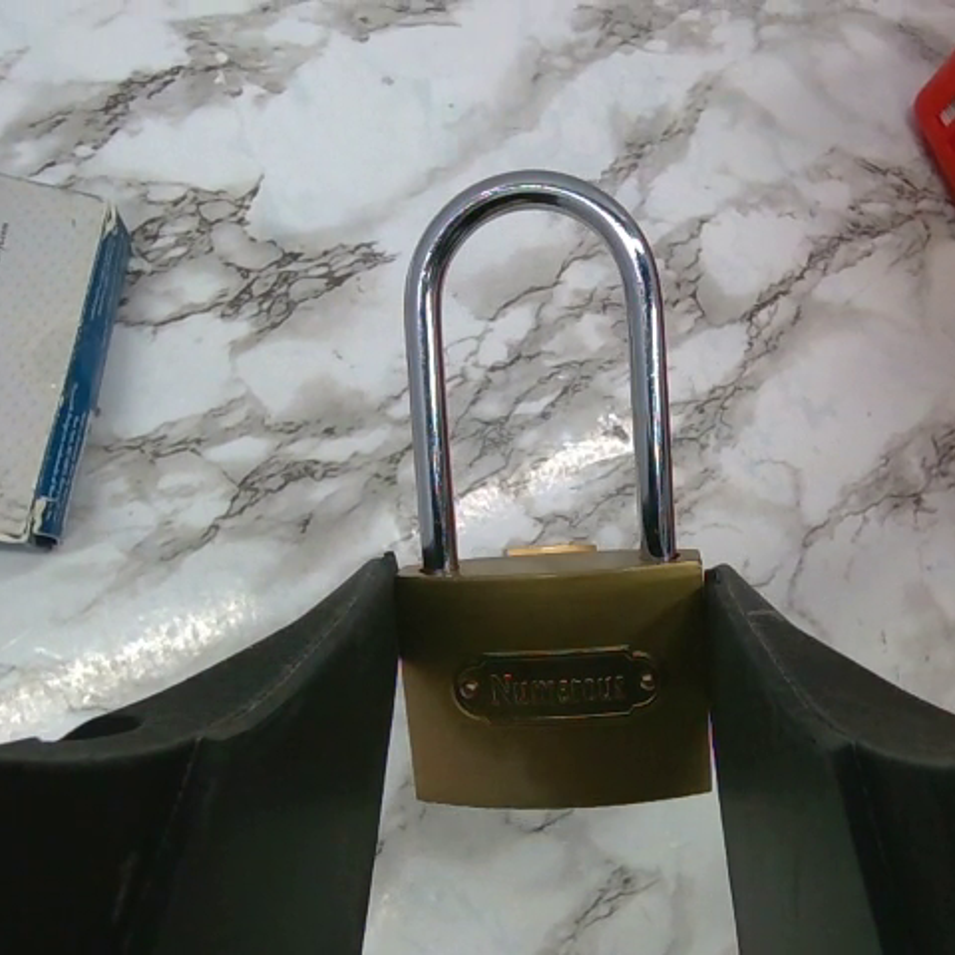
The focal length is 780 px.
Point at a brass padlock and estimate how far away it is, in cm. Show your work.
Pixel: (556, 681)
Edges: (529, 172), (559, 806)
Apparent size = √((559 − 529)² + (806 − 172)²) = 635 px
True size ≈ 11.2 cm
Depth = focal length × true size / apparent size = 780 × 11.2 / 635 = 13.8 cm
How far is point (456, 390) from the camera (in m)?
0.314
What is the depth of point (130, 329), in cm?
27.7
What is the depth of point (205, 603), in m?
0.269
